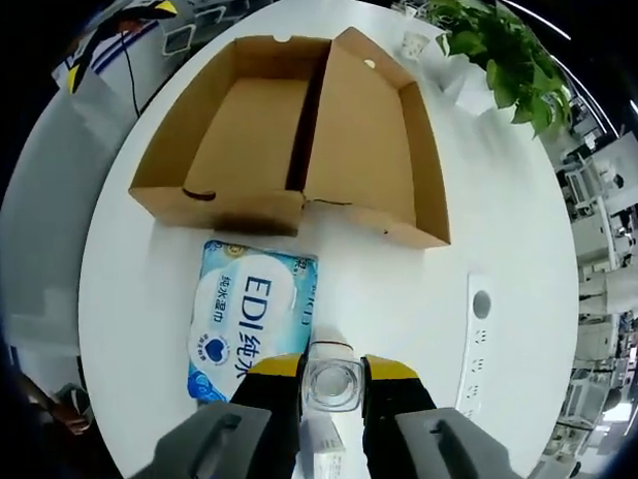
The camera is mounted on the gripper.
- true distance the spot at pixel (458, 353) to the spot at pixel (346, 327): 0.162 meters
- the spot at pixel (261, 290)–the spot at pixel (410, 254) distance: 0.173 meters
- deeper object, the spot at pixel (261, 290) vs the spot at pixel (346, 327): the spot at pixel (346, 327)
- camera depth of the spot at pixel (267, 167): 0.243 meters
- nearest pick (the spot at pixel (278, 221), the spot at pixel (410, 254)): the spot at pixel (278, 221)
